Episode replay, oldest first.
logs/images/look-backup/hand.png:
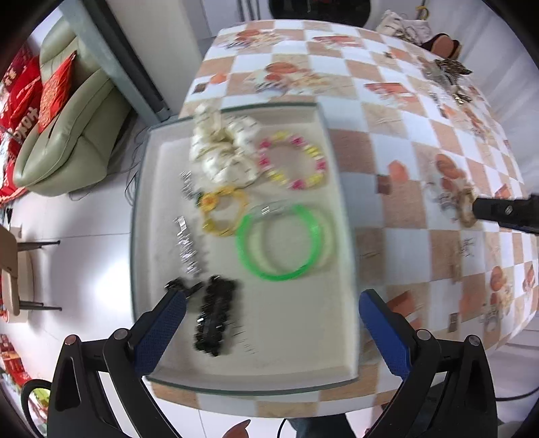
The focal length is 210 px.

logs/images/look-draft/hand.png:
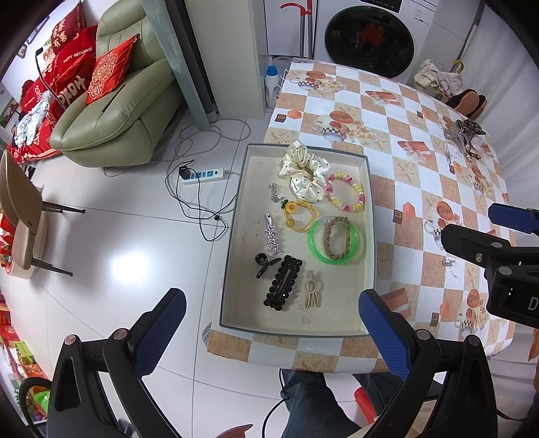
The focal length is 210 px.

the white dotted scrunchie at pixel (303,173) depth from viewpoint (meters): 0.319
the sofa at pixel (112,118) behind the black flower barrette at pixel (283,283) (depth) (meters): 0.273
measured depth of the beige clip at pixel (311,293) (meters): 0.288
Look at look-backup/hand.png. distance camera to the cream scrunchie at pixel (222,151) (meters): 0.201
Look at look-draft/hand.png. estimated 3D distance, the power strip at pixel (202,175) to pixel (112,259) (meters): 0.694
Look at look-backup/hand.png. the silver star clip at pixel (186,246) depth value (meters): 0.197
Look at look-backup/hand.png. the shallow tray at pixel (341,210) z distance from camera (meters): 0.182
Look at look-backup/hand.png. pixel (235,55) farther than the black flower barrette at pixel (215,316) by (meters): 0.100
